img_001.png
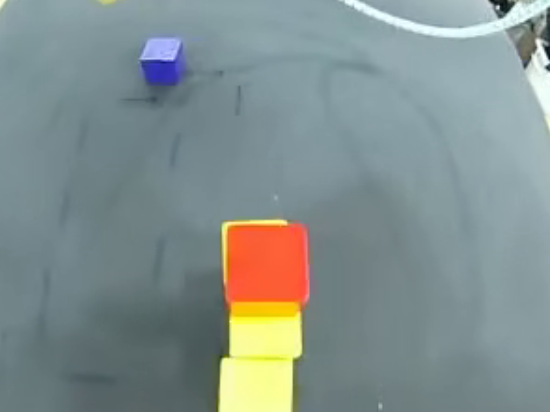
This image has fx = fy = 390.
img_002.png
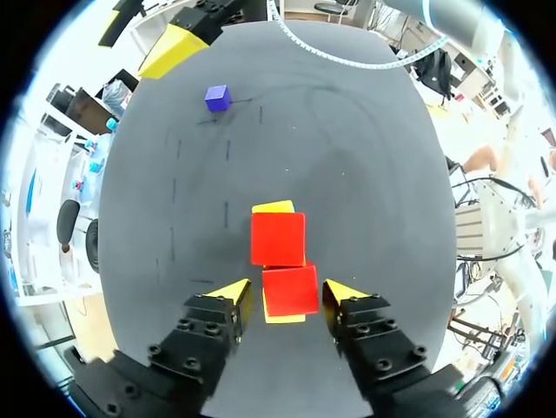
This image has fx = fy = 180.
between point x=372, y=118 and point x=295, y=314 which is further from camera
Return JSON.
{"estimate": "point x=372, y=118"}

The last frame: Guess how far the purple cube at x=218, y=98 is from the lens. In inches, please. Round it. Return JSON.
{"estimate_in": 9}

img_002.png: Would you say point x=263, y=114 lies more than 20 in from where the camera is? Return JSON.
{"estimate": false}

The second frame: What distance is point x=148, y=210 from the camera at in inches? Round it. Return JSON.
{"estimate_in": 9}

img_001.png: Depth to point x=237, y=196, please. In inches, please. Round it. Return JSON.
{"estimate_in": 11}

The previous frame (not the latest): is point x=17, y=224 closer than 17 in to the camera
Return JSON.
{"estimate": true}

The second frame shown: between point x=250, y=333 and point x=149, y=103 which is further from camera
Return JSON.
{"estimate": "point x=149, y=103"}

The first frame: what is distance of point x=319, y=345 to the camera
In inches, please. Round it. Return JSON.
{"estimate_in": 10}

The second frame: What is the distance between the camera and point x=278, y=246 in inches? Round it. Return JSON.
{"estimate_in": 4}

